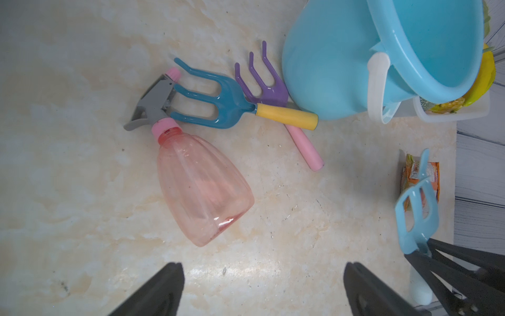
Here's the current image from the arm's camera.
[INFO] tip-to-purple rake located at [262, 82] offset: Right: 0.8 centimetres, up: 7.3 centimetres, forward: 24.7 centimetres
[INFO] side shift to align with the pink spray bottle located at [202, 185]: Left: 5.5 centimetres
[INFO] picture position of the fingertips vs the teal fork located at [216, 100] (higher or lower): Lower
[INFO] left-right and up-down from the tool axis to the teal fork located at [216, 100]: Left: 5.9 centimetres, up: 5.3 centimetres
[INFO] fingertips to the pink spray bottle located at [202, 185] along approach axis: 8.5 centimetres
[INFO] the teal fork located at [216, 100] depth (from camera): 24.8 centimetres
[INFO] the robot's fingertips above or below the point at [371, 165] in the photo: Below
